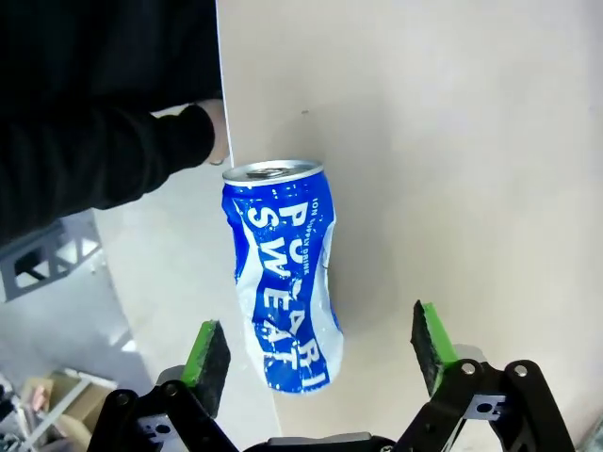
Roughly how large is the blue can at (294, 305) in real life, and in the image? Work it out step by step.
Real span ≈ 13.2 cm
Edge pixels: (270, 161), (310, 392)
Apparent span = √((310 - 270)² + (392 - 161)²) = 234 px
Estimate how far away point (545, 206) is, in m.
0.17
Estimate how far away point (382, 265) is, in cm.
19.9
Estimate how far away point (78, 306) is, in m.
1.53
